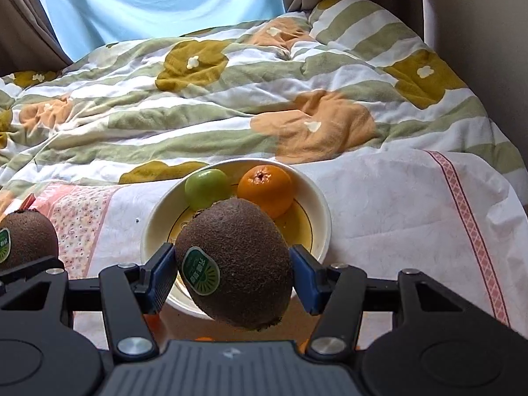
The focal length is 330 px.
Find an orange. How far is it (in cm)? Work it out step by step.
Position in the image: (265, 190)
Edge pixels: (245, 173), (292, 203)
Span in pixels = sqrt((292 - 245)^2 + (203 - 173)^2) = 56 px
Real span ≈ 6.0 cm
Distance from the camera = focal length * real span / span in pixels = 330 * 6.0 / 56 = 35.4 cm
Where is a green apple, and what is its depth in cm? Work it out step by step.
Position in the image: (206, 188)
Edge pixels: (185, 195), (230, 180)
Span in pixels = sqrt((230 - 185)^2 + (195 - 180)^2) = 47 px
Real span ≈ 5.4 cm
Distance from the camera = focal length * real span / span in pixels = 330 * 5.4 / 47 = 37.9 cm
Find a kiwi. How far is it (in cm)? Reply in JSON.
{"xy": [235, 261], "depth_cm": 11.8}
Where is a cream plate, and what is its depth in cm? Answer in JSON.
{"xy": [321, 219], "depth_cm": 32.5}
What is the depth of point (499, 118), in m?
0.782
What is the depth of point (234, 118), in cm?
80.5
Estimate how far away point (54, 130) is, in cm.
99.9
